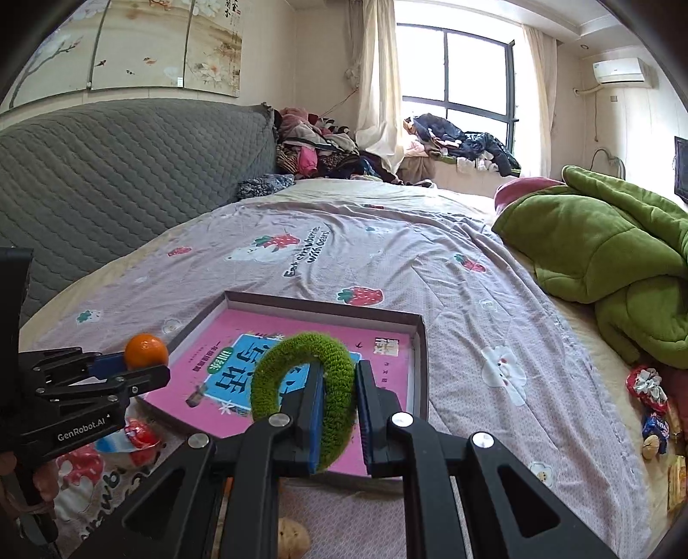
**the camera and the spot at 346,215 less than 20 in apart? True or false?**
False

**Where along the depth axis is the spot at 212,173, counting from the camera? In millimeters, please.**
1037 mm

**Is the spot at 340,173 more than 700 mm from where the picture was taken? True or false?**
True

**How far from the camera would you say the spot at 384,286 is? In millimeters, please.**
457 mm

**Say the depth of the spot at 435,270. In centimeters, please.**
50.2 cm

